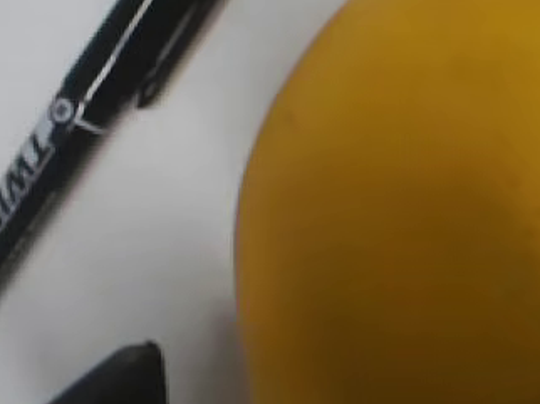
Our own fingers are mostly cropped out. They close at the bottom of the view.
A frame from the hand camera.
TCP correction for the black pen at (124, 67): left 5 centimetres / up 4 centimetres
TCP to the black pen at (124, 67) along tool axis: 5 centimetres
